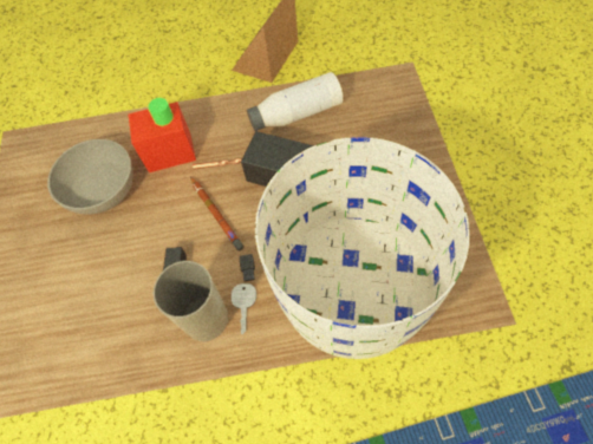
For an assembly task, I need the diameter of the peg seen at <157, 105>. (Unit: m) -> 0.023 m
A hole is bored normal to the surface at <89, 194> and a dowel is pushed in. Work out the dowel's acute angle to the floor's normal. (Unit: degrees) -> 0°
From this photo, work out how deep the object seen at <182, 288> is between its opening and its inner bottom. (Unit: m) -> 0.090 m
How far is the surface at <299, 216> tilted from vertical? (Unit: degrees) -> 5°
